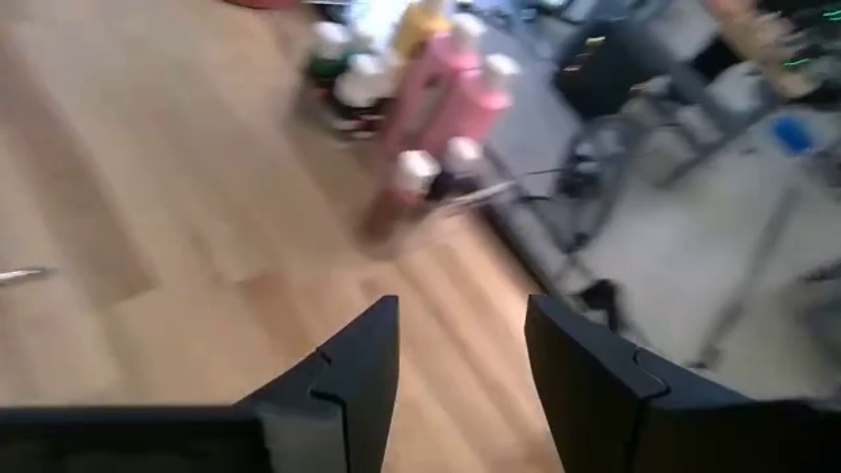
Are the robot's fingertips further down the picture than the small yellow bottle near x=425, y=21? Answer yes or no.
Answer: Yes.
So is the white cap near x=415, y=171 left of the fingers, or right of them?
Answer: left
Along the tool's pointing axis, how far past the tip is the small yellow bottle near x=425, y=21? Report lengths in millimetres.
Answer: 345 millimetres forward.
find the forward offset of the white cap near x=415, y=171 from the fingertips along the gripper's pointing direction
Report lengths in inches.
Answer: 9.4 inches more.
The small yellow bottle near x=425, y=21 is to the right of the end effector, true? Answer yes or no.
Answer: no
